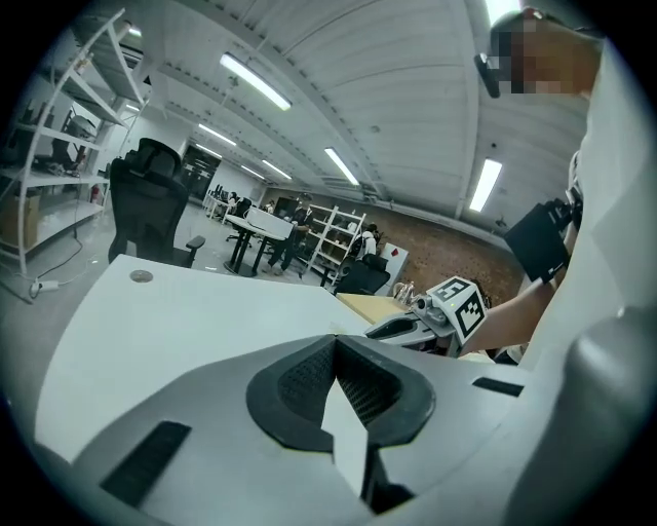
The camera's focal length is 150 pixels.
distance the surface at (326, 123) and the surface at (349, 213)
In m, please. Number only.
2.76
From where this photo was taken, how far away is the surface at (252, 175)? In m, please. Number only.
4.88
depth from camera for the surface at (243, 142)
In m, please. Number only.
3.79
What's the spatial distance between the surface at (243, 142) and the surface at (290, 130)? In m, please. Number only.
2.27
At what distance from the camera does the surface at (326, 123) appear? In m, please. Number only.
2.01
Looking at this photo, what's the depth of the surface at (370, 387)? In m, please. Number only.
0.07
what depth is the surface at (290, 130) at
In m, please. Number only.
2.79
